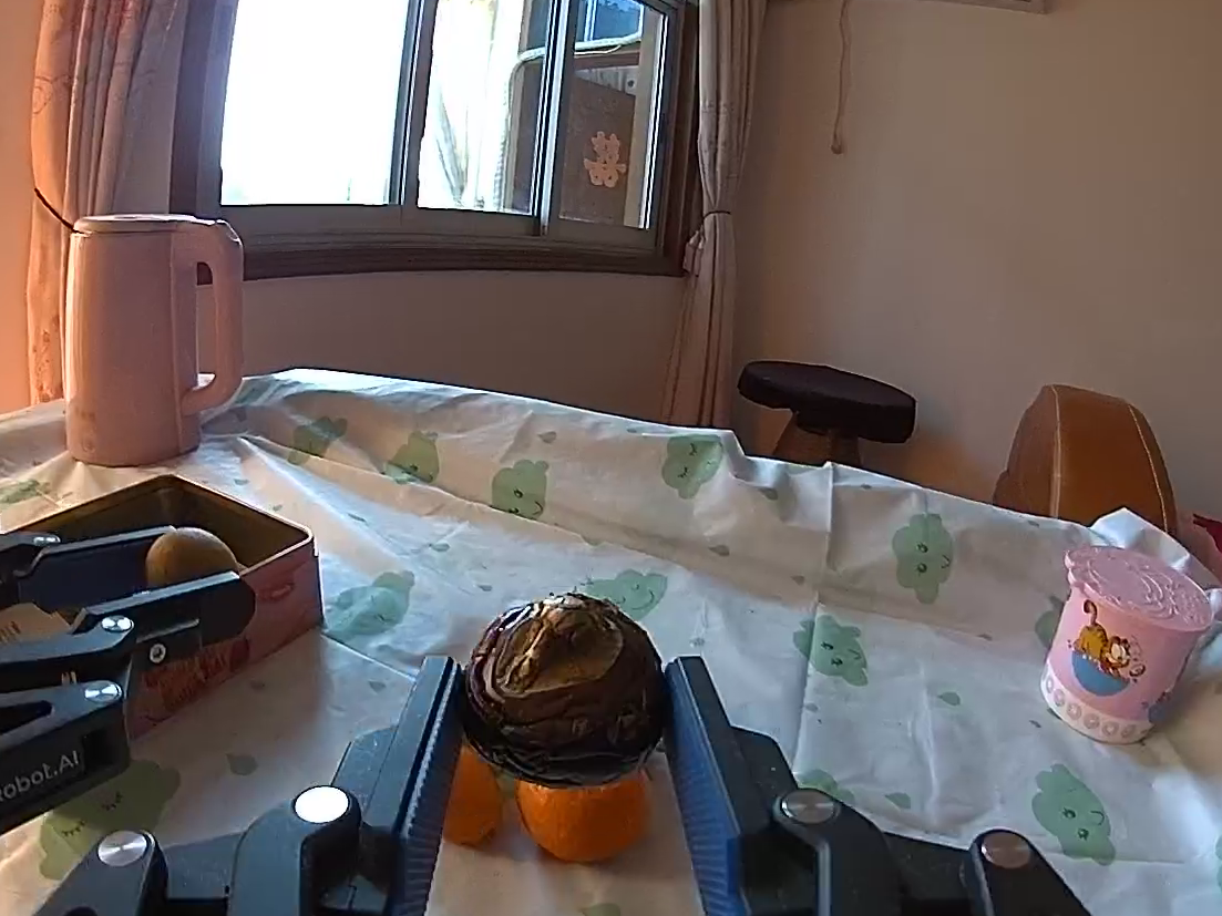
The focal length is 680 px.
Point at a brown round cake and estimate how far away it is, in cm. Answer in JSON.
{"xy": [564, 692], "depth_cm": 10.7}
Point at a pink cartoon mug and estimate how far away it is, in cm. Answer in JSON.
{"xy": [1137, 617], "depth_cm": 25.0}
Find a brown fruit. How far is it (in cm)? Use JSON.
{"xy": [190, 553], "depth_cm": 17.2}
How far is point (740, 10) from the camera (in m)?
1.94
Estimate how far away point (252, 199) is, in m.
1.28
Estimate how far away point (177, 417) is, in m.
0.54
